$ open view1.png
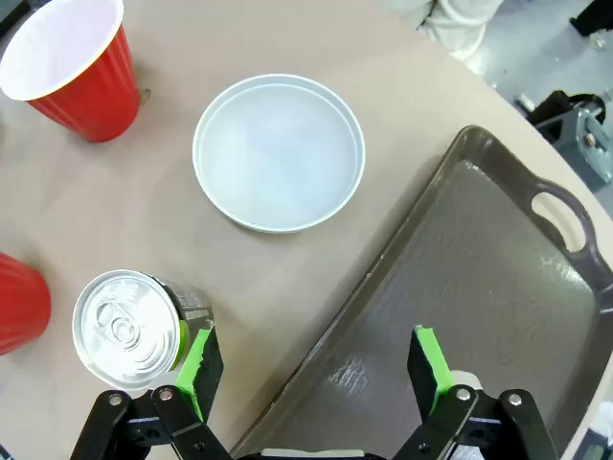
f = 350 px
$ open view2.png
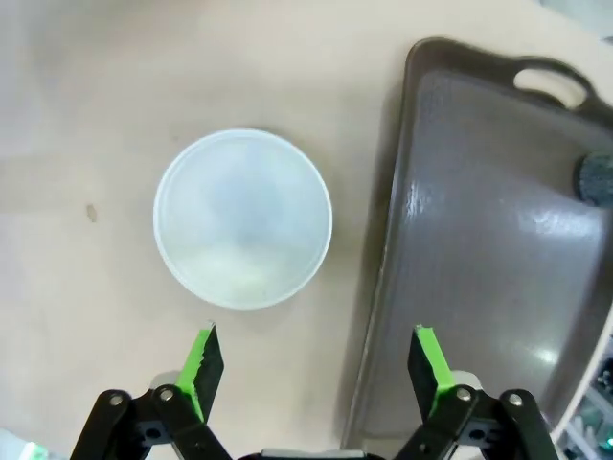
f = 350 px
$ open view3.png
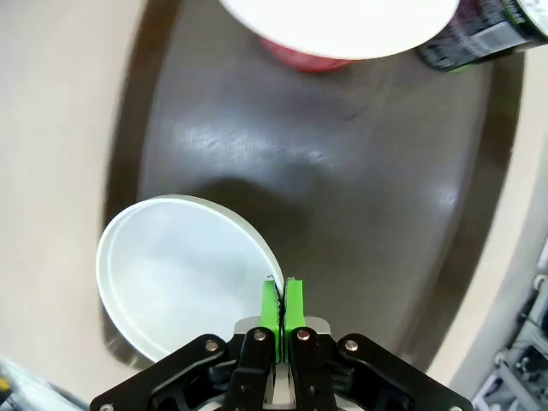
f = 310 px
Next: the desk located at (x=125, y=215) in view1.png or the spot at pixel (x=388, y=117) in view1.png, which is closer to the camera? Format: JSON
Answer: {"value": "desk located at (x=125, y=215) in view1.png"}
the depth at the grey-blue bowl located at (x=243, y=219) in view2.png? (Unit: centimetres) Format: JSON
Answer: {"value_cm": 25.8}
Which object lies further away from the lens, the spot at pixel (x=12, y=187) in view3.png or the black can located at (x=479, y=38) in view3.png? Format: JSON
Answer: {"value": "spot at pixel (x=12, y=187) in view3.png"}
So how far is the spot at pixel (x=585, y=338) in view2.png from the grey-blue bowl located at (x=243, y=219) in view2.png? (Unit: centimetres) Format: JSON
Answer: {"value_cm": 38.8}
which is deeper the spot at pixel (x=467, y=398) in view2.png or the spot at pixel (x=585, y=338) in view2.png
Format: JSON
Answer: {"value": "spot at pixel (x=585, y=338) in view2.png"}
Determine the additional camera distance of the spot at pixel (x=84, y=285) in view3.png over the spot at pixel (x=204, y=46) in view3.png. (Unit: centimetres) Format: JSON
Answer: {"value_cm": 4.9}
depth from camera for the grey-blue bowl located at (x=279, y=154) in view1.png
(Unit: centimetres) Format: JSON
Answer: {"value_cm": 26.6}
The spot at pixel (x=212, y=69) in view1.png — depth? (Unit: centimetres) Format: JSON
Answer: {"value_cm": 27.6}
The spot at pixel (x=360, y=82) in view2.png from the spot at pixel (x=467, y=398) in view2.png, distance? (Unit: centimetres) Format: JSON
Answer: {"value_cm": 22.0}
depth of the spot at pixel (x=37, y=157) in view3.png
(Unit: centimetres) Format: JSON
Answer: {"value_cm": 21.4}
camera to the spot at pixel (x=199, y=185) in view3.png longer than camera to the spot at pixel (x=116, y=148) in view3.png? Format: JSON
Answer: {"value": true}
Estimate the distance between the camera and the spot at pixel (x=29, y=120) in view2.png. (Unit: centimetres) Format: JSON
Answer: {"value_cm": 22.8}
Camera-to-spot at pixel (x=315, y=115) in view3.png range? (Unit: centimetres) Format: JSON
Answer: {"value_cm": 20.4}
